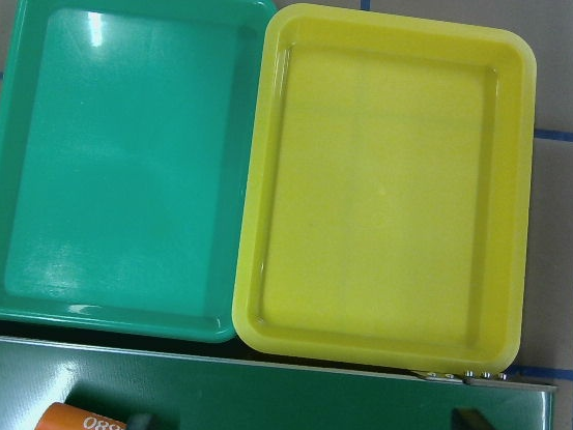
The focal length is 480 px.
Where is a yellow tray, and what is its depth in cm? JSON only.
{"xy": [381, 258], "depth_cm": 46.4}
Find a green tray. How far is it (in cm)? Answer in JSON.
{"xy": [112, 211], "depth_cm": 46.1}
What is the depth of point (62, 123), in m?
0.467
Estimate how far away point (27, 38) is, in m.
0.462
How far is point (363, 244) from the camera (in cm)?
46.5
